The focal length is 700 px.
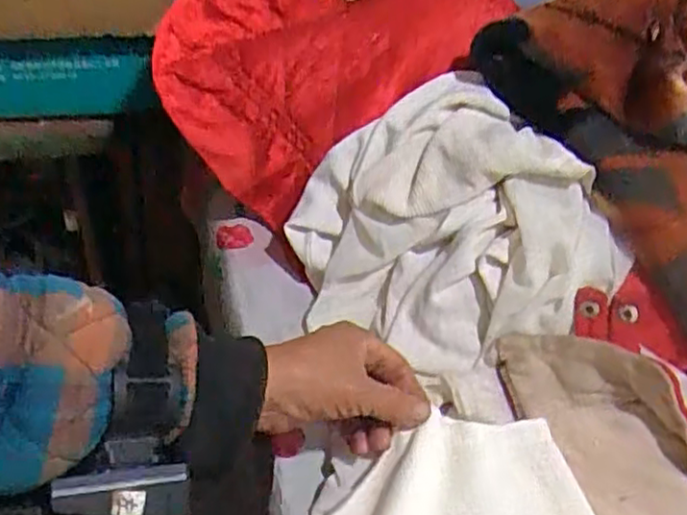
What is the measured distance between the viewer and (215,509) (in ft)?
1.338

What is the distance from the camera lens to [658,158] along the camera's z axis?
51.8 centimetres

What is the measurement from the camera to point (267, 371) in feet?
1.327

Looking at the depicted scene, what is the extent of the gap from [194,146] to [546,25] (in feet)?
1.081

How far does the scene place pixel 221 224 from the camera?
67.4cm

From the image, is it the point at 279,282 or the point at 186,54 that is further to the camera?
the point at 186,54

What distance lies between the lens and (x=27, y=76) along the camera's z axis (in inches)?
30.15

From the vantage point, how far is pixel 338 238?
0.591 metres

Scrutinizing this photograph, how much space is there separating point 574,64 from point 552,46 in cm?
2.2

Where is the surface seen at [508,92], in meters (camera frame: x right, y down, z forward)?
(0.136, -0.136, 0.582)

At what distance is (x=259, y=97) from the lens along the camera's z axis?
2.022 feet

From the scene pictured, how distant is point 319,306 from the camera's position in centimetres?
58.9

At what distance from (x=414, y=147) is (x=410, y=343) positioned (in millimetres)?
156

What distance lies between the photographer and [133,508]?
36.0cm

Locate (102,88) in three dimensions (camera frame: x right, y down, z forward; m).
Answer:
(-0.255, -0.178, 0.740)

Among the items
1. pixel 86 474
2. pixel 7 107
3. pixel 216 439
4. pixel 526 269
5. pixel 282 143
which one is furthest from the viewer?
pixel 7 107

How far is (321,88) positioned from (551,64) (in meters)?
0.188

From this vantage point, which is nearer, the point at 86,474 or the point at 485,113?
the point at 86,474

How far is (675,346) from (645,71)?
0.195 metres

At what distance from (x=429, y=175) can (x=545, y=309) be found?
135 millimetres

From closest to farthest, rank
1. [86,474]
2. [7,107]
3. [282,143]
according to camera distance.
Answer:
[86,474] < [282,143] < [7,107]

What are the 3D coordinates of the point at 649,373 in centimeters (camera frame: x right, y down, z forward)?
(19.4, 7.3, 44.9)

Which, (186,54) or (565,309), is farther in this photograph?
(186,54)
